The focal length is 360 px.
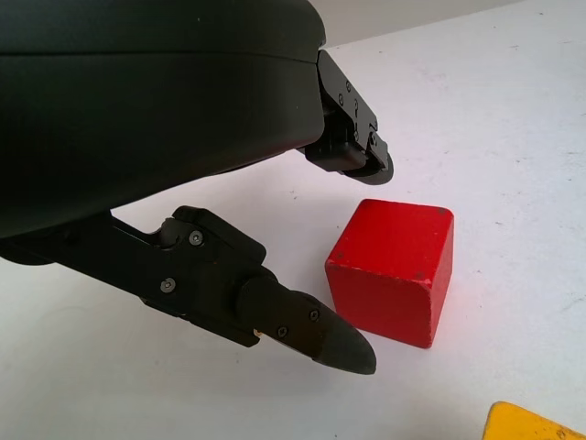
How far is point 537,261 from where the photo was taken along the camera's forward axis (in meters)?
0.191

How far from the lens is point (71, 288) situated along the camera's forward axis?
26.7 cm

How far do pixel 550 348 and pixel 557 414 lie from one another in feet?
0.100

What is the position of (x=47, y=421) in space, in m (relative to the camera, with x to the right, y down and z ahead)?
(-0.130, 0.108, 0.189)

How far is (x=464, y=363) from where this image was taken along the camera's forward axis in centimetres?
16.6

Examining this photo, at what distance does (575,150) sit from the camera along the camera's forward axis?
243mm

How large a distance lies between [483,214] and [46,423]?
27.4 centimetres

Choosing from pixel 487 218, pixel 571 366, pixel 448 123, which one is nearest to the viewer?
pixel 571 366

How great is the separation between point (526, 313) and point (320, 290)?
0.104 m

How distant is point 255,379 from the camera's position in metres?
0.182

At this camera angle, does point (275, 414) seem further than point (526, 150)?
No

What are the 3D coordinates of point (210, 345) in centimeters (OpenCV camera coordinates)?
(-4.7, 7.3, 20.4)

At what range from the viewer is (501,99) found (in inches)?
12.10

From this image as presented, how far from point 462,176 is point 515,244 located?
0.065 metres

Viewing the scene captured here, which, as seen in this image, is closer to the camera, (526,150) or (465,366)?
(465,366)

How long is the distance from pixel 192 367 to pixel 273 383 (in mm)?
48

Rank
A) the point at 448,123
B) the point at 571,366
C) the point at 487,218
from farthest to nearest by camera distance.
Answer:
the point at 448,123, the point at 487,218, the point at 571,366

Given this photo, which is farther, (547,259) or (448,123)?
(448,123)

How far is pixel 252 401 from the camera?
0.175m

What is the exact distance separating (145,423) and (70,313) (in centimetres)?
11.2

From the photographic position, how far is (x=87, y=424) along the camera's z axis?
18.4 centimetres

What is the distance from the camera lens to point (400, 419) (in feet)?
0.509

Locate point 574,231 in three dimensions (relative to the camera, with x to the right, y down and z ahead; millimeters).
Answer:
(157, 8, 198)
